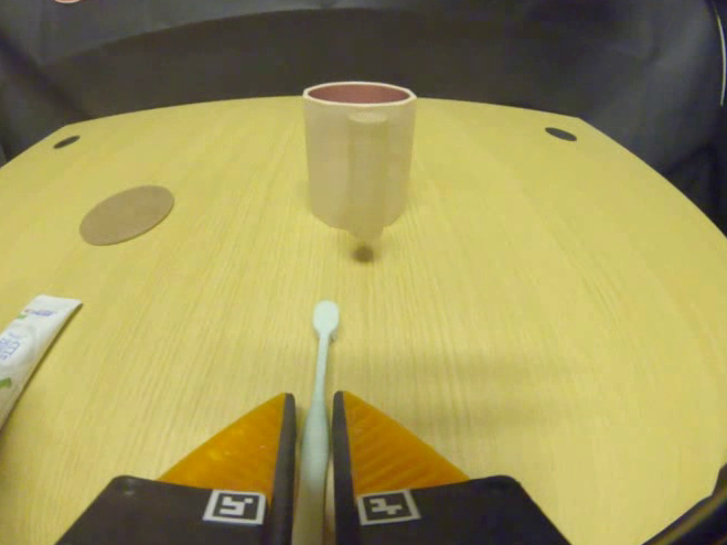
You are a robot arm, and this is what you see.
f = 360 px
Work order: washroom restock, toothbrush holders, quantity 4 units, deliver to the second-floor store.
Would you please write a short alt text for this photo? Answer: A gripper holds a toothbrush over a wooden table with a cup standing ahead.
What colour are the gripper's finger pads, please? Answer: The gripper's finger pads are orange.
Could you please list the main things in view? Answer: Cup, toothbrush, tube, round coaster, table, gripper
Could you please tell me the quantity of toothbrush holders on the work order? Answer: 4 units
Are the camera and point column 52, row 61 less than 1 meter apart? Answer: Yes
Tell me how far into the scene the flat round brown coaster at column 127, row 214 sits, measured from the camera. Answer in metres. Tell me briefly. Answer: Estimated at 0.272 meters.
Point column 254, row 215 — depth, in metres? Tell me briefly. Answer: Somewhere near 0.273 meters.
